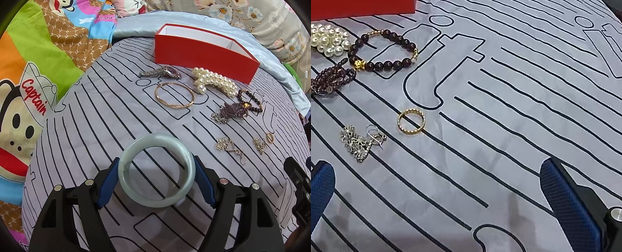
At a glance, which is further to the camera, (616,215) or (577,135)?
(577,135)

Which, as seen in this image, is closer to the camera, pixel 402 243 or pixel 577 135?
pixel 402 243

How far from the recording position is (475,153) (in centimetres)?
17.3

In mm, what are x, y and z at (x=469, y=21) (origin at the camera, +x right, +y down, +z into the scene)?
(5, -109, 250)

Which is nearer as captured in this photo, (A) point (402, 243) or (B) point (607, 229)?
(B) point (607, 229)

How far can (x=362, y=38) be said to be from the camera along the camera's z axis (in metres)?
0.217

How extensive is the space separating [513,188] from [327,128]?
14.0 centimetres

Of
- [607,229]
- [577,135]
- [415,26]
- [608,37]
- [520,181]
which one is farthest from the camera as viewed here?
[608,37]

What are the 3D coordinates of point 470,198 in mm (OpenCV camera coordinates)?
(3, 46, 156)

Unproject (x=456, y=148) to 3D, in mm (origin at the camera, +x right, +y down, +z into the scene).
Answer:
(-6, 16, 174)

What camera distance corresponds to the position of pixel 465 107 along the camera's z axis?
192mm

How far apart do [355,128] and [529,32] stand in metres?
0.193

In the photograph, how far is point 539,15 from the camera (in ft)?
0.882

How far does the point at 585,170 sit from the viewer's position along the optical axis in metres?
0.170

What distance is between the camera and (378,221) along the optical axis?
0.142m

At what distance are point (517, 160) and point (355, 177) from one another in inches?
4.32

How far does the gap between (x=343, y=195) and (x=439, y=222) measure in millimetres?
64

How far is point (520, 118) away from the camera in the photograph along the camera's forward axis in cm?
19.0

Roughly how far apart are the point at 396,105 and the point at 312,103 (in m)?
0.074

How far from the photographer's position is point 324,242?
12.8 cm

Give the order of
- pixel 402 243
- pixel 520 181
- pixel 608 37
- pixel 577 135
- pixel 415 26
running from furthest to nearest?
pixel 608 37
pixel 415 26
pixel 577 135
pixel 520 181
pixel 402 243

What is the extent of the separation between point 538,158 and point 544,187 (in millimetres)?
56

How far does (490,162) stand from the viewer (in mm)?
170
